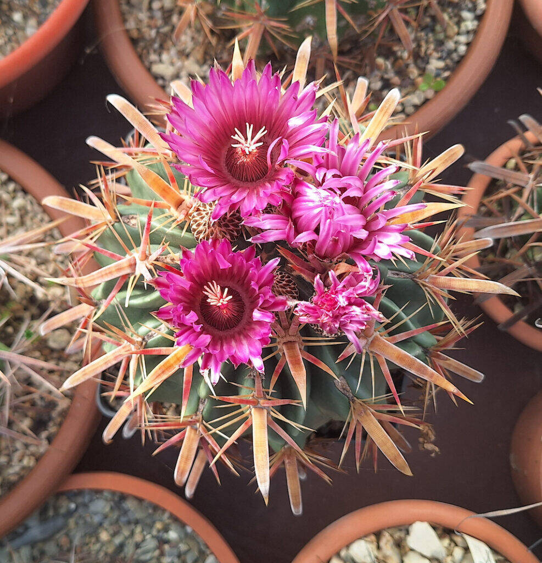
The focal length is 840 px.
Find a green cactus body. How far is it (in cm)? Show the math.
Pixel: (286, 387)
Edges: (98, 288), (424, 361)
Apparent size = √((424 - 98)² + (361 - 288)²) = 334 px
Physical size ≈ 12.8 cm
Depth = focal length · physical size / apparent size = 840 · 12.8 / 334 = 32.2 cm
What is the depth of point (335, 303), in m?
0.25
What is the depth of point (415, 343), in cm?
33.3
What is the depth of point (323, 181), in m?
0.26
